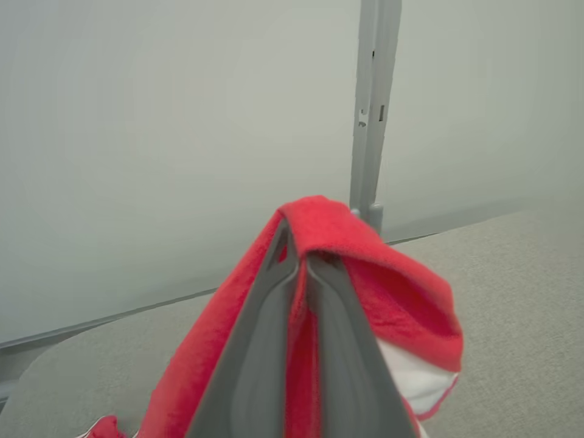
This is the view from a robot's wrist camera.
wall pixel - (85,122)
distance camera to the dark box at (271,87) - Not visible.
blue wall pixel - Not in view.
line length the surface at (59,211) to the surface at (61,174) - 8.5 cm.
